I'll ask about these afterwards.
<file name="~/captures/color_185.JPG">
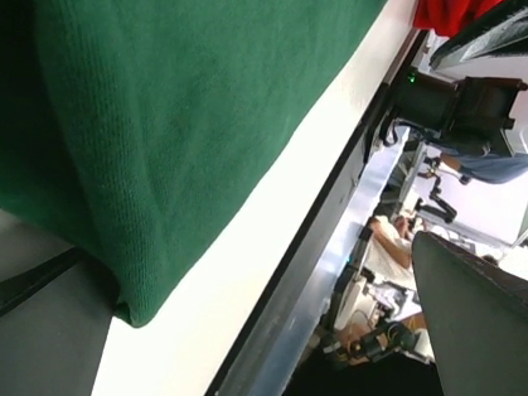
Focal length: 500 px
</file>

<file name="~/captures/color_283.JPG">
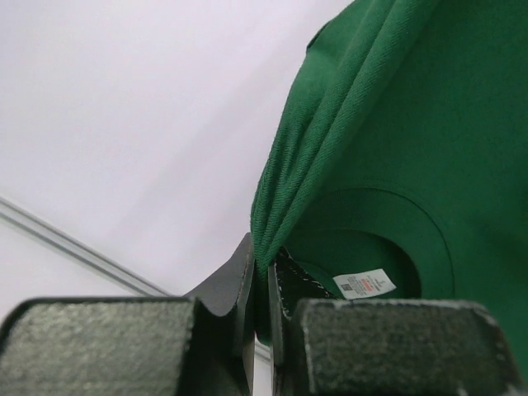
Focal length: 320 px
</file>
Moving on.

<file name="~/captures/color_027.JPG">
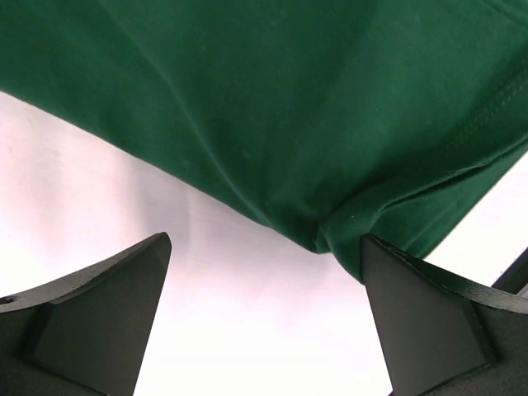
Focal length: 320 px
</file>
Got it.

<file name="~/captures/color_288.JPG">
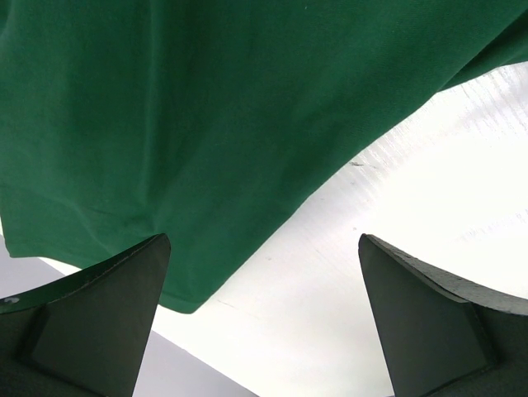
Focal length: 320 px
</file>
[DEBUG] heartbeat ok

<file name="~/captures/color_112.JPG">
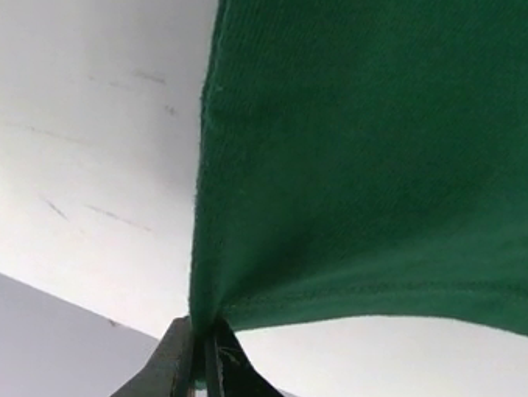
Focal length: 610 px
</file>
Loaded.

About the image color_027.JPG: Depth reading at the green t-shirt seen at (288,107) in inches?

The camera is 5.2 inches from the green t-shirt seen at (288,107).

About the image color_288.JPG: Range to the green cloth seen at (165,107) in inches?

Maybe 6.9 inches.

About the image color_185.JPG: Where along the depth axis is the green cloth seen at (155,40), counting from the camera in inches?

Estimated at 4.4 inches.

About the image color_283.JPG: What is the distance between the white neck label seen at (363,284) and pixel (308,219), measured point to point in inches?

They're about 2.2 inches apart.

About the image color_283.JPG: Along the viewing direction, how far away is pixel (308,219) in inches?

It's 7.5 inches away.

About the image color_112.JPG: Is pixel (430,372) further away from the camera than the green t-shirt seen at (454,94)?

Yes.

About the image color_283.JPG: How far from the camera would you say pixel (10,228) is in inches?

About 21.9 inches from the camera.

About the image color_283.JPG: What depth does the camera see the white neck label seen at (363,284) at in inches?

Looks like 7.9 inches.

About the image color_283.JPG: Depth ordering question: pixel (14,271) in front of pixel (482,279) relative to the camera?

No.

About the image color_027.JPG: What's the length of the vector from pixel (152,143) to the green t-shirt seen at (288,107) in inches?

About 2.7 inches, straight-line.

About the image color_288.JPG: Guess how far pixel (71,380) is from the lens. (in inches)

The depth is 3.1 inches.

